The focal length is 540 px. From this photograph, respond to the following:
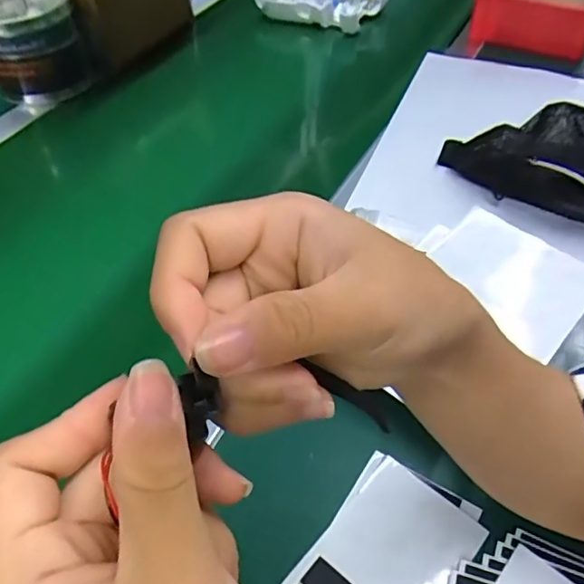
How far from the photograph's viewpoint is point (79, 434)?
14.6 centimetres

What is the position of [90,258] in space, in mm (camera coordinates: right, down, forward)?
(-343, -55, 935)

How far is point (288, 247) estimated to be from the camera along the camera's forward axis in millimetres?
163

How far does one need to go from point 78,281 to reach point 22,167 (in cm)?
21.9

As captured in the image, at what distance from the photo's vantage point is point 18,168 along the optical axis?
80.6 centimetres

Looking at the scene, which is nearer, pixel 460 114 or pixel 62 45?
pixel 62 45

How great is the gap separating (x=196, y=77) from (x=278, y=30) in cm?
15.9

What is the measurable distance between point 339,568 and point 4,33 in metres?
0.69

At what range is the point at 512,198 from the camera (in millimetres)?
566

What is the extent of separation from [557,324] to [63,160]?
2.313 feet

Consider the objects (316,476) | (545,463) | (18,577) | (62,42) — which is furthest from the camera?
(62,42)

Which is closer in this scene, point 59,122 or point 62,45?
point 62,45

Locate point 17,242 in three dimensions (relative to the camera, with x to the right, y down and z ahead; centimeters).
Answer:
(-43.7, -7.8, 87.9)

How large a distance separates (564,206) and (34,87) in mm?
642

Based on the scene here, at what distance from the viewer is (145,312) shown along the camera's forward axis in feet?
3.38

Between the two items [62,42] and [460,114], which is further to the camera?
[460,114]

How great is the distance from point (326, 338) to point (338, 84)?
0.90 metres

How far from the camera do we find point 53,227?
883 mm

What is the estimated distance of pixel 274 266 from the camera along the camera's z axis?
0.16 meters

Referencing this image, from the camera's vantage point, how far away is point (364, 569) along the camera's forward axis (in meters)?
0.34

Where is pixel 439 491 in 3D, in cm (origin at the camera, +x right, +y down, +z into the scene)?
(10.2, 13.7, 36.5)

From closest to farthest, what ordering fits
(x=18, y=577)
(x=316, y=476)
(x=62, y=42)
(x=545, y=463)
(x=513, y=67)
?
(x=18, y=577)
(x=545, y=463)
(x=316, y=476)
(x=62, y=42)
(x=513, y=67)

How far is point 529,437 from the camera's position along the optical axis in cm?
26.3
